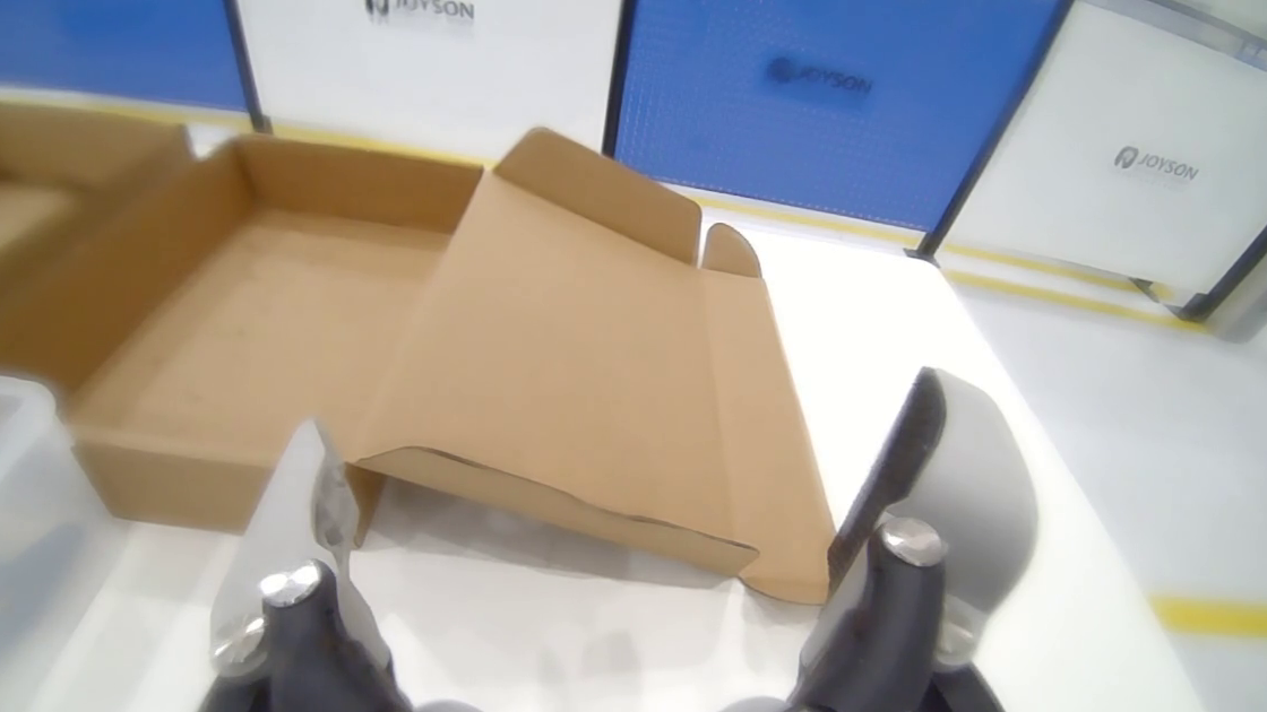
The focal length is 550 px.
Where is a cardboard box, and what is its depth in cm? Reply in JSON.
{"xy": [532, 337], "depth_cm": 34.0}
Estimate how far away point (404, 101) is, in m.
2.180
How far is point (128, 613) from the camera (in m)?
0.242
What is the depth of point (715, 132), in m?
2.165
